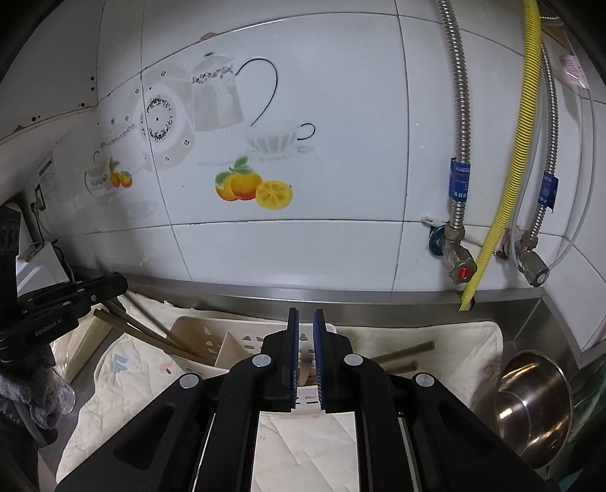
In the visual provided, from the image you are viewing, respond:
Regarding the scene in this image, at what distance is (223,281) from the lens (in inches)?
14.45

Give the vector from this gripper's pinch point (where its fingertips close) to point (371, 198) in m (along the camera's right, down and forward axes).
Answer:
(0.078, -0.104, 0.124)

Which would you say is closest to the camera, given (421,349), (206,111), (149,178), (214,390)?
(214,390)

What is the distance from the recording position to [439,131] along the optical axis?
0.631 ft

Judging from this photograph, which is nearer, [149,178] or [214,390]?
[214,390]

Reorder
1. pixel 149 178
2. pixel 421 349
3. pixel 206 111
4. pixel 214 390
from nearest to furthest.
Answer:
1. pixel 214 390
2. pixel 206 111
3. pixel 149 178
4. pixel 421 349

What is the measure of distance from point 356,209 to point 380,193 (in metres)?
0.034

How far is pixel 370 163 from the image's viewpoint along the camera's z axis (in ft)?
0.758

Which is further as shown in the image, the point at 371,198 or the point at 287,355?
the point at 371,198

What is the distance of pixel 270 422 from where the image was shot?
0.268 meters

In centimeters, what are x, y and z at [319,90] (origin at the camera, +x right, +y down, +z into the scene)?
(1.7, -17.2, 19.5)

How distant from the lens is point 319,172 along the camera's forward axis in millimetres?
247

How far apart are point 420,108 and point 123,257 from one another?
0.571m

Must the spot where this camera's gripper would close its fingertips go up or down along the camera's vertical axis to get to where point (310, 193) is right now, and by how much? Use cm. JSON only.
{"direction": "up", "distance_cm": 11.0}

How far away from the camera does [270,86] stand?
0.652ft

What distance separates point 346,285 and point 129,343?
1.492ft

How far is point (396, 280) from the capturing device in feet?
1.013

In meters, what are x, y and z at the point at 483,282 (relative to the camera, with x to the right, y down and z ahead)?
(0.279, 0.039, 0.280)

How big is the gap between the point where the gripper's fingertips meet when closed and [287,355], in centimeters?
5.4

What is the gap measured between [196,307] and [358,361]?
36.5 cm

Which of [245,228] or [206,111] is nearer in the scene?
[206,111]

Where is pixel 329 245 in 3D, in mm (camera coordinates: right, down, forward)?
(34, -15, 297)

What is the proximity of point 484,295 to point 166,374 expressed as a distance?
55.2 centimetres

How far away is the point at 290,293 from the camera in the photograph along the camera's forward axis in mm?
339

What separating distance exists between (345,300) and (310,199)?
0.148 meters

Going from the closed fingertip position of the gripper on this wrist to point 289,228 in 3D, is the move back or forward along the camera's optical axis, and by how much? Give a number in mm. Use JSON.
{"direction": "forward", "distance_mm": 164}

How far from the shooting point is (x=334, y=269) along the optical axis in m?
0.317
